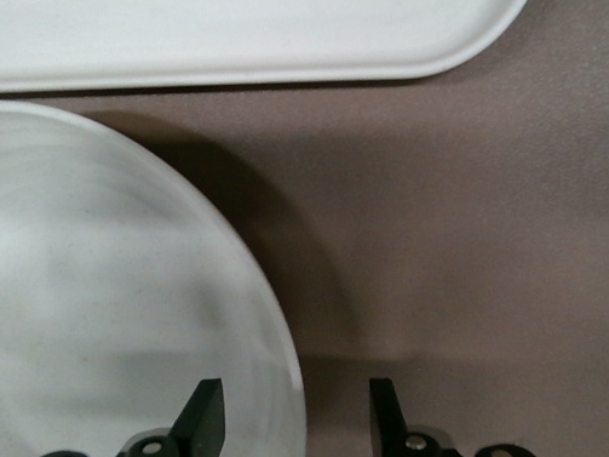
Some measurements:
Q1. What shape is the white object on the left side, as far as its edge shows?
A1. Round

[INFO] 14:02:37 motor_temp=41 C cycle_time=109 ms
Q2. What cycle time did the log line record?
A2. The recorded cycle time was 109 ms.

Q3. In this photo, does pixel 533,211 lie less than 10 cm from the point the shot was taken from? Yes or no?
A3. no

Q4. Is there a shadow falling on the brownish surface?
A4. Yes, there is.

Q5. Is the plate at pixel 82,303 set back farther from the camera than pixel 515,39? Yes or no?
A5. yes

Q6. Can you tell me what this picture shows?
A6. A close-up view of a brownish surface with a pale curved dish-like object on the left, part of a white item with a rounded corner along the top, and two black gripper fingers at the bottom.

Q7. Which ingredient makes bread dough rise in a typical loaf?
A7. Yeast

